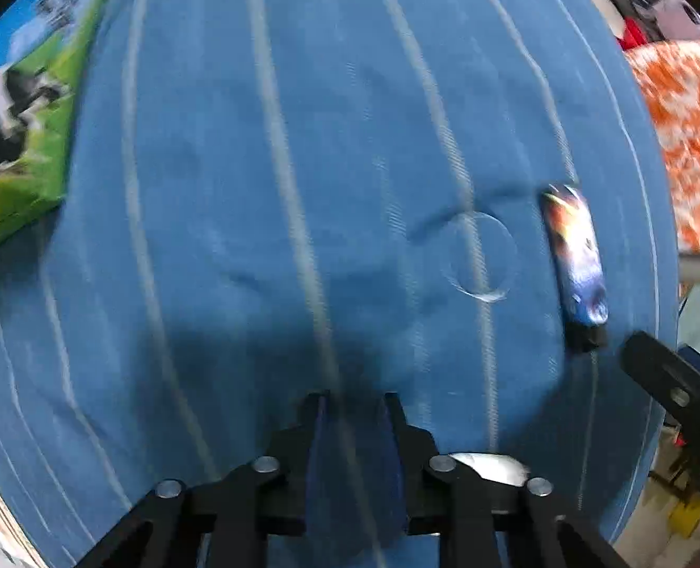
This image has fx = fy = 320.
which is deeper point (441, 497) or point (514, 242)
point (514, 242)
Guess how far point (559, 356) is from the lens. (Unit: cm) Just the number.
12.5
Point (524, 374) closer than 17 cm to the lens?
Yes.
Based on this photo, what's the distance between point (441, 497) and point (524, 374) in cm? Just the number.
8.4
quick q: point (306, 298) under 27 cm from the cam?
Yes.
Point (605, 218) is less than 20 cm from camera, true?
Yes.
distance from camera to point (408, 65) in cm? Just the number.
11.2
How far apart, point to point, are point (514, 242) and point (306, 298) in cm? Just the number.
8.7
